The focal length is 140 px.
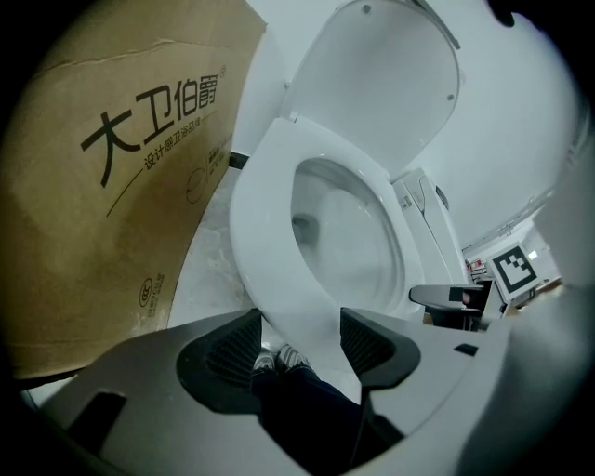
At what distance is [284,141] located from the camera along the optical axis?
0.200 meters

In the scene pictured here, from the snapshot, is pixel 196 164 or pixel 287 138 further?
pixel 196 164

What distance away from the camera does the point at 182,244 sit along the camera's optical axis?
359 millimetres

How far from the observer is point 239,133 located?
0.527 meters

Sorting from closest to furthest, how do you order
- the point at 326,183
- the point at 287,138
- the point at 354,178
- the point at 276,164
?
the point at 276,164 → the point at 287,138 → the point at 354,178 → the point at 326,183

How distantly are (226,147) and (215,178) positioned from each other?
142 millimetres

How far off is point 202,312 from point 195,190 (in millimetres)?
376

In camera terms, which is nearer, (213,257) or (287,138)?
(287,138)

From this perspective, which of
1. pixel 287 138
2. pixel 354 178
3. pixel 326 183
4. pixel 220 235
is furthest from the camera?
pixel 220 235

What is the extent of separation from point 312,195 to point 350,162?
0.448ft

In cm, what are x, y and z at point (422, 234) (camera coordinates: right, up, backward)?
(51.8, 1.8, -47.5)

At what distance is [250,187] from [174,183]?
9.86 inches

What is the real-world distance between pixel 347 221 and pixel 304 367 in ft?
1.448

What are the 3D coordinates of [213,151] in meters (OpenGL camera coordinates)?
(-0.285, 0.296, -0.385)

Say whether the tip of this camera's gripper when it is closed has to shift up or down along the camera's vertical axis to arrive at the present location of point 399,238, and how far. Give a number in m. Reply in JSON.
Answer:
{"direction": "up", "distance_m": 0.055}

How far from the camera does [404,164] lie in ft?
1.027

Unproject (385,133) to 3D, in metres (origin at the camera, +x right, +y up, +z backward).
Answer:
(0.209, 0.254, -0.259)

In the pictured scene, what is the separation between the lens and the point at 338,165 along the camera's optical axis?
275 mm

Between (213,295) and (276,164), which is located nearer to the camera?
(276,164)

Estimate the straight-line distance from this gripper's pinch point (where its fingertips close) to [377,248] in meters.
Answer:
0.263

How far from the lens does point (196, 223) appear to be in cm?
44.2

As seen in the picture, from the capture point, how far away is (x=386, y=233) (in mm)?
288

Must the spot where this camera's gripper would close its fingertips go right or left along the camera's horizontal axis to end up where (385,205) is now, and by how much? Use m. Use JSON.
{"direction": "right", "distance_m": 0.189}

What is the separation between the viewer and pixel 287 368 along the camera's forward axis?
0.319 metres

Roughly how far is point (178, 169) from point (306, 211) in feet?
1.128

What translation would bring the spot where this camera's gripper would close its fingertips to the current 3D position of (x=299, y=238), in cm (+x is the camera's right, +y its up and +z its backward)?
(-0.3, 5.5, -37.9)

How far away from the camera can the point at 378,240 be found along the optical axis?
0.307 m
